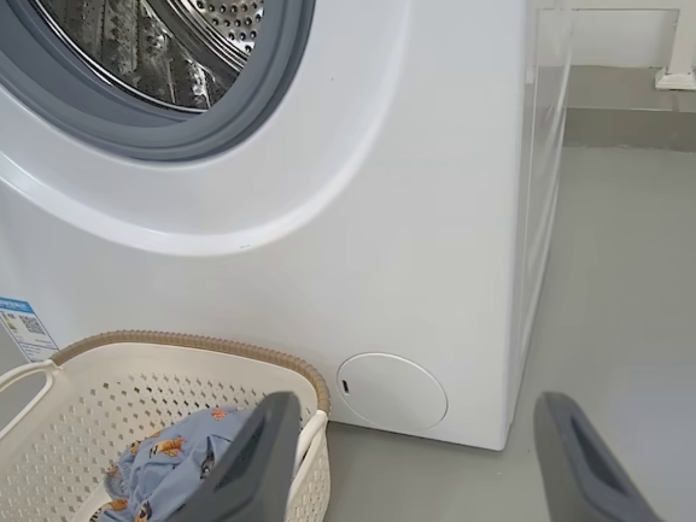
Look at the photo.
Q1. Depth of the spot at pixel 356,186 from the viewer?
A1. 16.2 in

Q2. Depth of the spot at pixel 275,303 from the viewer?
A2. 20.2 in

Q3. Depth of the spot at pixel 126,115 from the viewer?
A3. 19.7 in

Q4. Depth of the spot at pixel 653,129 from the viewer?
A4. 40.2 in

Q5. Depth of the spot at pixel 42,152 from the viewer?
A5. 20.8 in

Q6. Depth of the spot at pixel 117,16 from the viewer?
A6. 23.9 in

